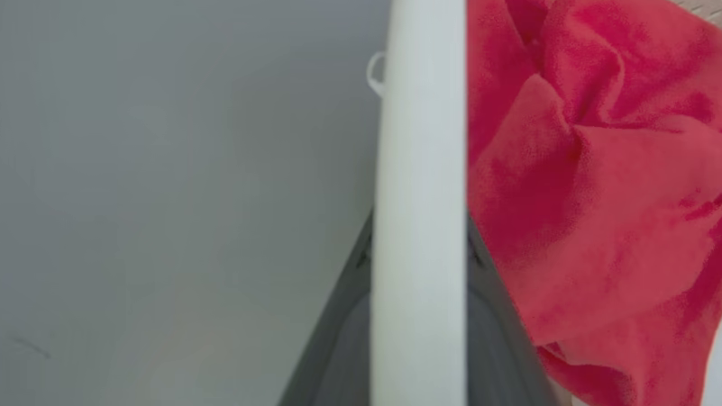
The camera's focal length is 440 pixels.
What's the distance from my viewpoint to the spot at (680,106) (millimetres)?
approximately 132 mm
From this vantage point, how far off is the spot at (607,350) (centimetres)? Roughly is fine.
approximately 14 cm
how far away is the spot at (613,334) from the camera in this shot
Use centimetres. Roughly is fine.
approximately 14 cm
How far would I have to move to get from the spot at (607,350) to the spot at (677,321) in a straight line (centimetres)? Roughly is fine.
approximately 3 cm
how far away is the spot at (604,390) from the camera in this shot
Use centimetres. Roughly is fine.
approximately 16 cm
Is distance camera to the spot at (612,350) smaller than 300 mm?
yes
